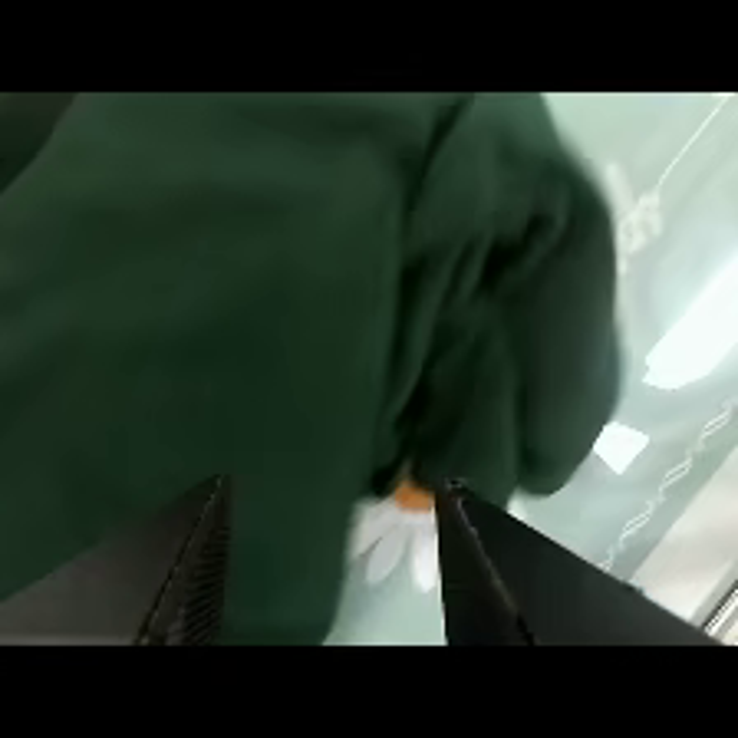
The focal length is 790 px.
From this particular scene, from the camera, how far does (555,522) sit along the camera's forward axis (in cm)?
41.0

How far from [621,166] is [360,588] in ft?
0.811

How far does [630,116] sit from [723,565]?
246mm

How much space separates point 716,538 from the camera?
0.433m

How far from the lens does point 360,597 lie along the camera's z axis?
15.25 inches

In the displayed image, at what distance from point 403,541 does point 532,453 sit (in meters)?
0.076

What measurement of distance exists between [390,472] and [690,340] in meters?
0.176

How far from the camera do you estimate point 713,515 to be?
431 millimetres

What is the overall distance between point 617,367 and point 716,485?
3.71 inches

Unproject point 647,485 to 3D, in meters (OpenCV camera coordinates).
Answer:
(0.161, 0.055, 0.421)

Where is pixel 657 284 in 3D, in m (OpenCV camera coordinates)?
(0.162, -0.050, 0.409)

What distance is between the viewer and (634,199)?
0.401 meters

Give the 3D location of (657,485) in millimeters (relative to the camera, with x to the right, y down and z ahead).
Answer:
(167, 56, 422)

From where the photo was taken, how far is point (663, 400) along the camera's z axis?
0.417 metres

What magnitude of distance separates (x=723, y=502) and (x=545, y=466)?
117 millimetres

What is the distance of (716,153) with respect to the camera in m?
0.410

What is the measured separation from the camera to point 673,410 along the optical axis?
1.374ft

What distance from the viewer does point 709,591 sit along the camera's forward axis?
43.6 centimetres
